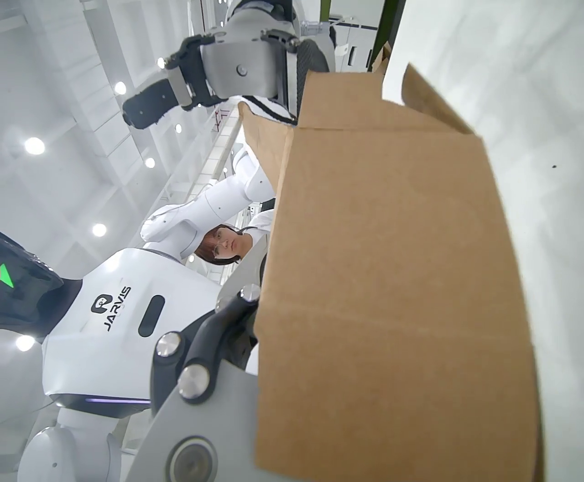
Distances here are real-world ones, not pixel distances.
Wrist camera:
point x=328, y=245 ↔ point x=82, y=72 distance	5.003 m
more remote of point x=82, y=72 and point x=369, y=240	point x=82, y=72
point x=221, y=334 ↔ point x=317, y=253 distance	0.040 m
